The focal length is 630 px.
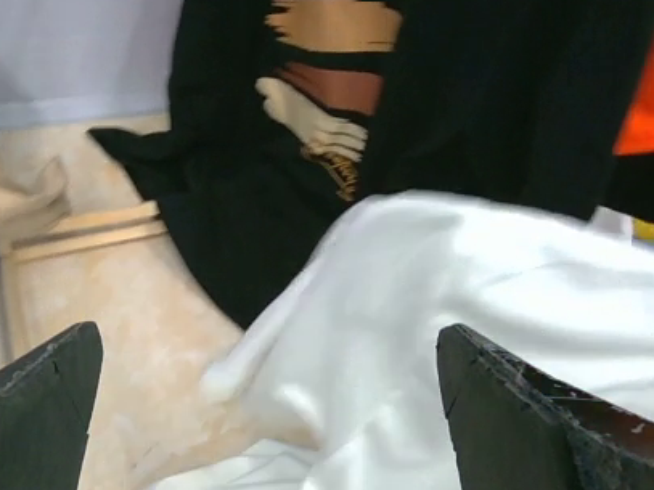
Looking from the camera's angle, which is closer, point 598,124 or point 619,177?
point 598,124

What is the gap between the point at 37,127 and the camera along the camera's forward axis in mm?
728

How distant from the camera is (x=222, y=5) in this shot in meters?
0.612

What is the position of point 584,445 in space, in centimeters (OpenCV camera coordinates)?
(3.3, 2.6, 8.4)

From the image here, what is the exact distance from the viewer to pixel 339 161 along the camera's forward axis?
0.593 meters

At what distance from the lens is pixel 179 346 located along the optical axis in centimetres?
58.1

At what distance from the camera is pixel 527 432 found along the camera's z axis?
0.329ft

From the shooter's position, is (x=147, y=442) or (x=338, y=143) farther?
(x=338, y=143)

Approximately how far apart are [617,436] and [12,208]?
1.670 ft

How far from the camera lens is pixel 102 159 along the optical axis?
0.711 m

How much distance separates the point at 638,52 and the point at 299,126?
1.091ft

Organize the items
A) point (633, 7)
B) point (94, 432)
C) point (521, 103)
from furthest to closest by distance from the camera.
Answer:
point (94, 432)
point (521, 103)
point (633, 7)

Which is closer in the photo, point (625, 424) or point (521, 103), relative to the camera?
point (625, 424)

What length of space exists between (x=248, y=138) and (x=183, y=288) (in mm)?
179

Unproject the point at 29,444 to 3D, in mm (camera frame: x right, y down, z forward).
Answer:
(-50, 34, 101)

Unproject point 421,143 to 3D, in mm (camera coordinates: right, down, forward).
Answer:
(68, -74, 473)

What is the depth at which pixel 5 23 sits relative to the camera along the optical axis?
0.663 metres

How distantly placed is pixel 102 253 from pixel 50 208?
0.090 m

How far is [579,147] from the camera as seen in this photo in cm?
38.6

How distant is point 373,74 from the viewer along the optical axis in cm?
53.8

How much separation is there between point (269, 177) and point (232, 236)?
7.4 cm

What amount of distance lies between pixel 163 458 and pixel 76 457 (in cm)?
41.8

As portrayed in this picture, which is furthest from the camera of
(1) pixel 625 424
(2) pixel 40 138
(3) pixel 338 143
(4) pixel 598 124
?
(2) pixel 40 138
